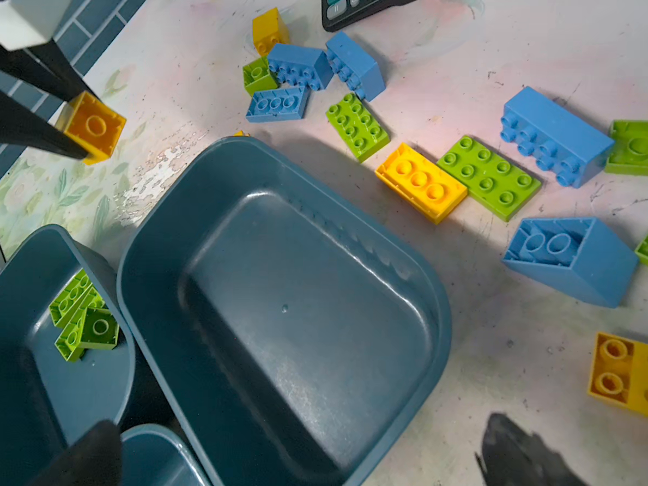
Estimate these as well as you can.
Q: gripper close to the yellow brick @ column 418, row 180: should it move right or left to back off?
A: left
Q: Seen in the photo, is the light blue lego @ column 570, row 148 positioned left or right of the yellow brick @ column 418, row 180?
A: right
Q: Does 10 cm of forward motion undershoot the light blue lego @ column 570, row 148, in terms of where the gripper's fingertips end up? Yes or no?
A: yes
